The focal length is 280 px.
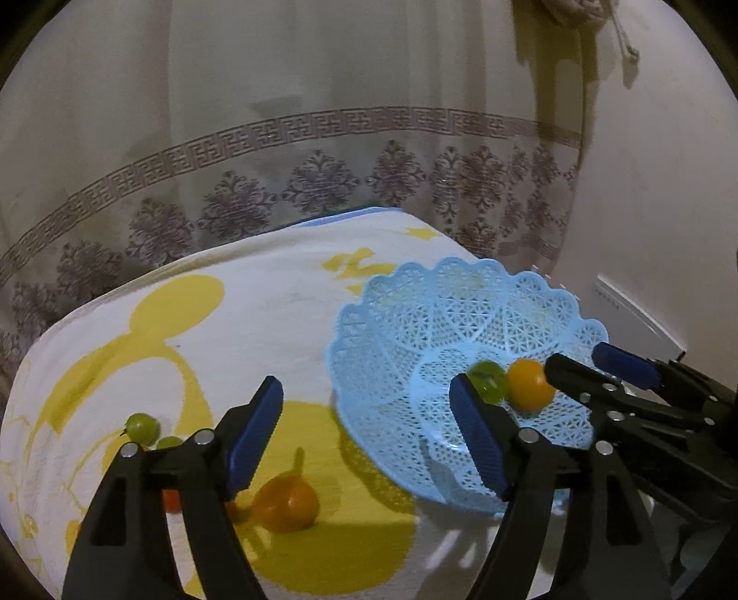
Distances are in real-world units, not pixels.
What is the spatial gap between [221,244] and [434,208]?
0.405 meters

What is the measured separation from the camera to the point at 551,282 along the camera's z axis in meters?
0.861

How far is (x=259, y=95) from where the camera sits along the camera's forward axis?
13.09 inches

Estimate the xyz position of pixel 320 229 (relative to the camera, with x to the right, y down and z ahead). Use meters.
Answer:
(-0.066, -0.109, 0.397)

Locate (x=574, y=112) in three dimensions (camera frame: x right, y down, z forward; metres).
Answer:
(0.600, -0.551, 0.504)

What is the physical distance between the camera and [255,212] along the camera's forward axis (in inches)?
17.89

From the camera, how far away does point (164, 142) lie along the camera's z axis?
11.91 inches

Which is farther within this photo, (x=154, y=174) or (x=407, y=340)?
(x=154, y=174)

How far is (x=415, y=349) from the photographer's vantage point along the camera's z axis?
234 mm

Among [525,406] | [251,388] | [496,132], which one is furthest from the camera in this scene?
[496,132]

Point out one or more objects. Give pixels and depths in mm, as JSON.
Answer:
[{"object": "light blue lattice basket", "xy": [369, 314], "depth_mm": 217}, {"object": "orange fruit", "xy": [531, 386], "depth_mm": 175}, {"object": "green fruit", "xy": [487, 381], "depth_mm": 177}]

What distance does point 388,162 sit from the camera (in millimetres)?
505

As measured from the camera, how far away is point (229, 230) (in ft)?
1.471

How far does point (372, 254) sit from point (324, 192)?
22.8 centimetres

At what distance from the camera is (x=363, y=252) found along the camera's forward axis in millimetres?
346

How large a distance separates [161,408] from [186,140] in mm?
378

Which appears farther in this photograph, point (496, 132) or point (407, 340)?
point (496, 132)
